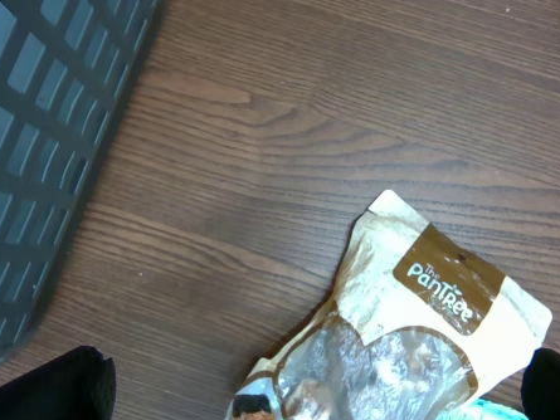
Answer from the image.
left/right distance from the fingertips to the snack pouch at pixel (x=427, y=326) 8.6 cm right
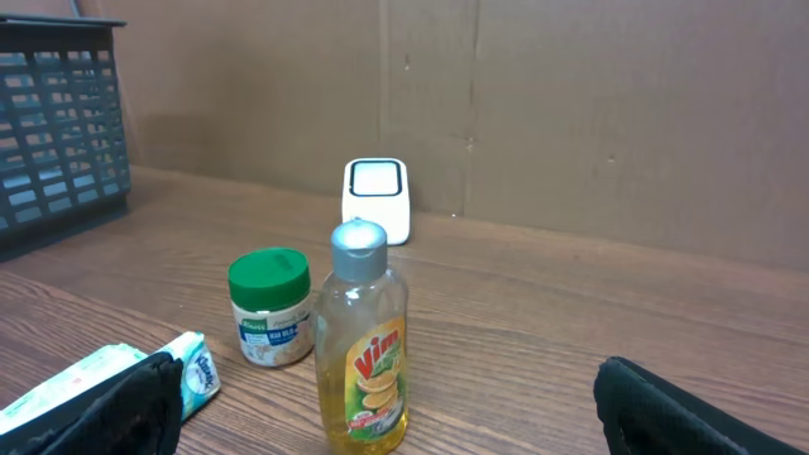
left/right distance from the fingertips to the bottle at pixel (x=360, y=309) 2.3 cm left
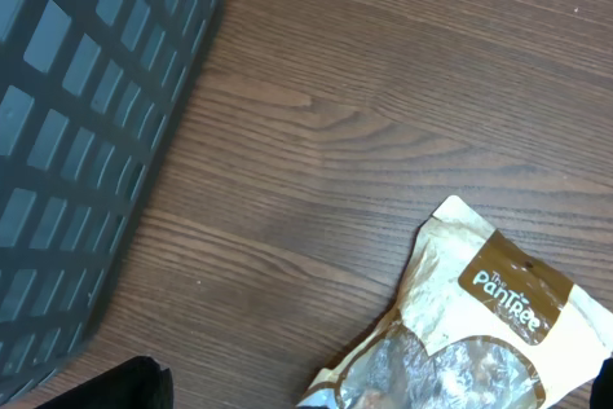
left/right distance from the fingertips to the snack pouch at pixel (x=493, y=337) 8.6 cm right
